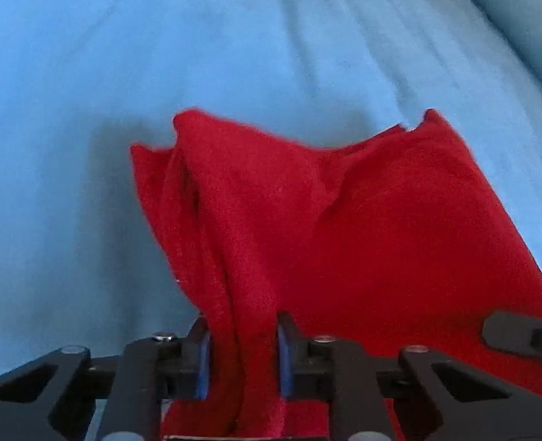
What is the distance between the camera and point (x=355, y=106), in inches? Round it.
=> Roughly 13 in.
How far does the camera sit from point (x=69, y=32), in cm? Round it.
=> Approximately 26 cm.
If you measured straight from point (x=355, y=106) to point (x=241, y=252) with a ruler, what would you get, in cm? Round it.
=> roughly 23 cm
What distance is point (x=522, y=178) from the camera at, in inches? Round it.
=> 16 in or so.
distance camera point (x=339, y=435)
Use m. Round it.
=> It's about 0.06 m away.
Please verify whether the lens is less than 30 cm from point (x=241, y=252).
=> Yes
